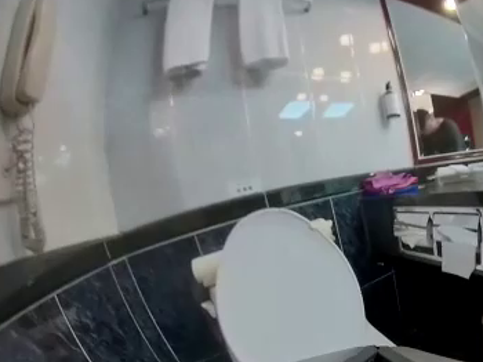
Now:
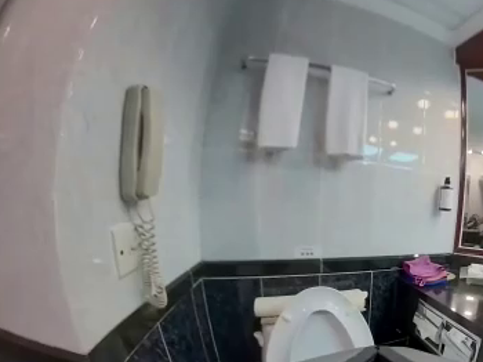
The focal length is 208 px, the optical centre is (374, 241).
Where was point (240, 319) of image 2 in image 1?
[186, 296]
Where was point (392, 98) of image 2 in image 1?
[310, 15]
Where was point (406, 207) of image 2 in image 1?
[350, 120]
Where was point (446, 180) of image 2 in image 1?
[386, 85]
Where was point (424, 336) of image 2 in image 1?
[412, 245]
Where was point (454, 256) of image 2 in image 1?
[416, 169]
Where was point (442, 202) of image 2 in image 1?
[388, 109]
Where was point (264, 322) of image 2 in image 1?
[208, 285]
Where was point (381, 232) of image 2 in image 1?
[329, 150]
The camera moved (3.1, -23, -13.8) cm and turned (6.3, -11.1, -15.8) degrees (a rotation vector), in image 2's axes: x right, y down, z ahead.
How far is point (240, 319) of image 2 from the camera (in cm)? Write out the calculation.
In image 1: (186, 296)
Lens distortion: too large to triangulate
Depth by eye: about 72.3 cm
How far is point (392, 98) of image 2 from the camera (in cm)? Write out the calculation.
In image 1: (310, 15)
Lens distortion: too large to triangulate
Depth by eye: about 82.6 cm
